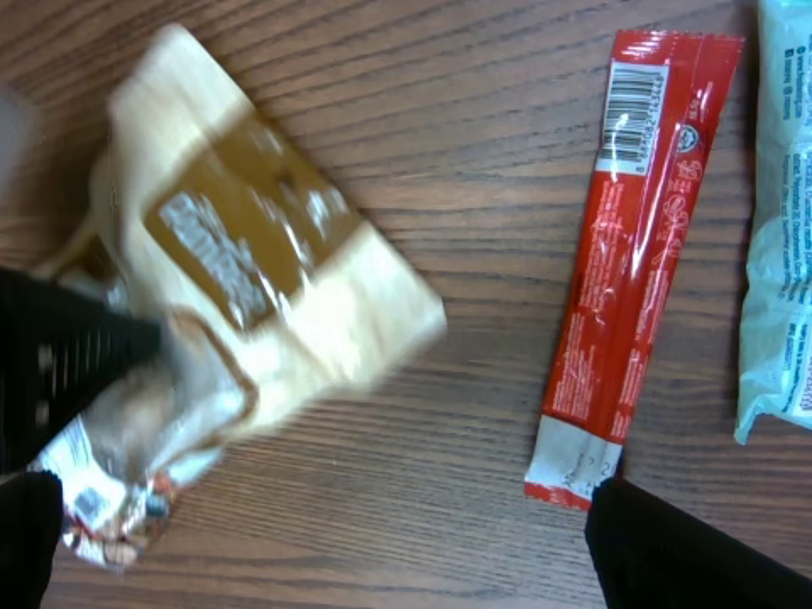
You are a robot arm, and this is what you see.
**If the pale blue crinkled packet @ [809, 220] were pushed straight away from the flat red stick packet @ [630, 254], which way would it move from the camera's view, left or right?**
right

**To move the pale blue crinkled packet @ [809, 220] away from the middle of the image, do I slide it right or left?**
right

